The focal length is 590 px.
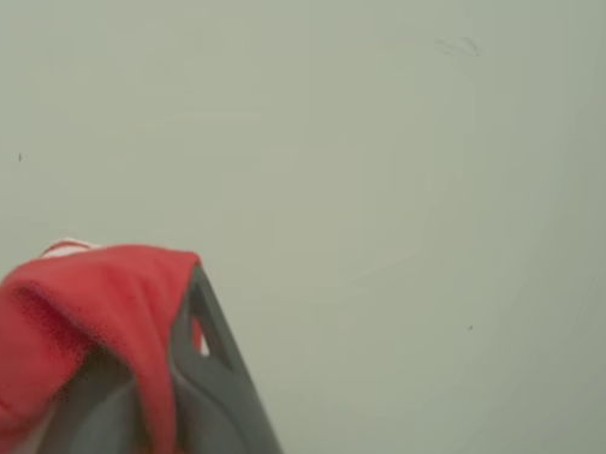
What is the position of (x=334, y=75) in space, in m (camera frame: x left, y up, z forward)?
(-0.030, 0.161, 0.651)

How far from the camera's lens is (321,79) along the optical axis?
2.132ft

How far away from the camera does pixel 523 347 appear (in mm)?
735

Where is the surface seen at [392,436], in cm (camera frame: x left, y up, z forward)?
(-10.6, -25.4, 72.6)

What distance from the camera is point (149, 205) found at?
2.090 ft

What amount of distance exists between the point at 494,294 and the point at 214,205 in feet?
1.105

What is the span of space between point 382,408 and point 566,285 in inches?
9.92

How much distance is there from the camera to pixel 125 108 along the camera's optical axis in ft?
2.029

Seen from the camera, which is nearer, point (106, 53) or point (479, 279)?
point (106, 53)

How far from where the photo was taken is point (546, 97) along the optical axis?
0.690m

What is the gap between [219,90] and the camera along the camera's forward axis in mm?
633

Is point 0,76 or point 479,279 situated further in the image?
point 479,279

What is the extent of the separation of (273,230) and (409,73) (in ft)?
0.714

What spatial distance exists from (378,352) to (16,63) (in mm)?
521

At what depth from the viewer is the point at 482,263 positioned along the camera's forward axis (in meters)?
0.711

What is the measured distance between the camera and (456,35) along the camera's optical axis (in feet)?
2.178

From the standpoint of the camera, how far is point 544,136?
2.290 ft

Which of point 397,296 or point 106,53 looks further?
point 397,296

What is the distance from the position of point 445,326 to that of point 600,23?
35.7cm

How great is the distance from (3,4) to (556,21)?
57.7 cm

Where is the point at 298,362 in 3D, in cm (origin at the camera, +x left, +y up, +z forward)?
(0.6, -15.9, 69.3)
